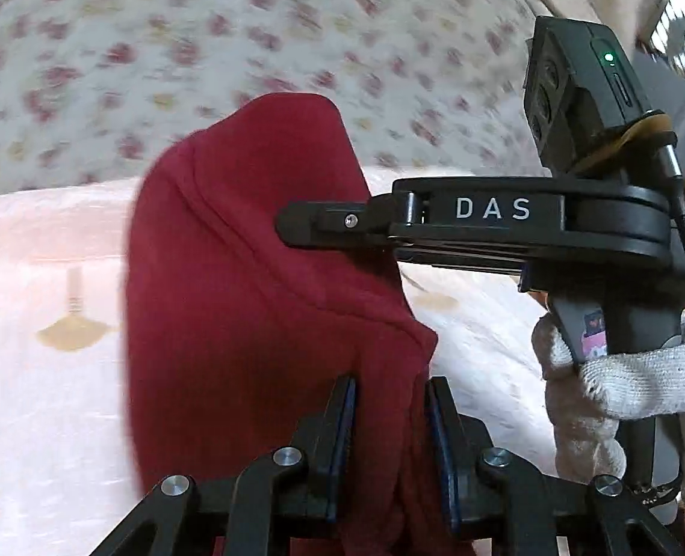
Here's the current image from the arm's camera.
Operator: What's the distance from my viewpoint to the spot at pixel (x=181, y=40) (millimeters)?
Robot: The spot at pixel (x=181, y=40) sits about 320 millimeters away.
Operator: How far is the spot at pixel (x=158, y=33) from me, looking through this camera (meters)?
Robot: That's 0.304 meters.
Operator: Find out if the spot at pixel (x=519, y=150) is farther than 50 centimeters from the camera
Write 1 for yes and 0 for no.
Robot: 1
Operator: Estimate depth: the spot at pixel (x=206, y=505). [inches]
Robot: Depth: 2.7 inches.
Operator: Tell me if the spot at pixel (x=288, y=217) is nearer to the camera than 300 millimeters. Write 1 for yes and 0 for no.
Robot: 1
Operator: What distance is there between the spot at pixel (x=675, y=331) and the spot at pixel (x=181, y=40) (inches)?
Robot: approx 18.3 inches
